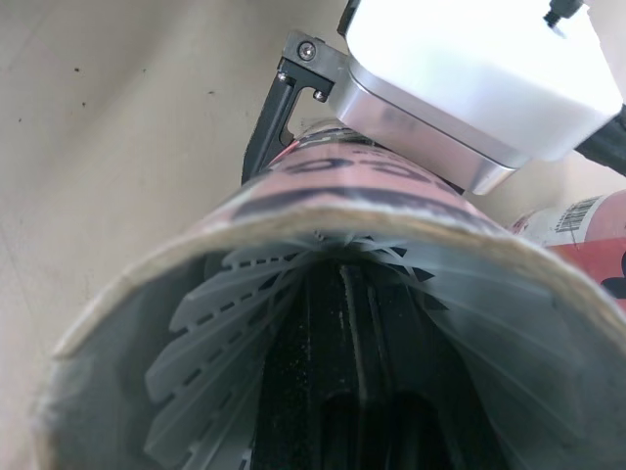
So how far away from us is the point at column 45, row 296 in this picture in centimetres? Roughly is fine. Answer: 17
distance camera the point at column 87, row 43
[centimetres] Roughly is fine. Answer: 18
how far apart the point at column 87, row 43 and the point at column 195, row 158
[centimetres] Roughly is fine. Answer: 7
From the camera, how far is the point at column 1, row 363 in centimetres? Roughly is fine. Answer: 16
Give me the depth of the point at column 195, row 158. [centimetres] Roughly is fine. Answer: 19
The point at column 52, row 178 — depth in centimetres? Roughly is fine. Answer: 17
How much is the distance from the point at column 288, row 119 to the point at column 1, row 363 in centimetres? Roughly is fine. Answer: 16
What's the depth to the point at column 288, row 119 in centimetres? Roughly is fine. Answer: 12
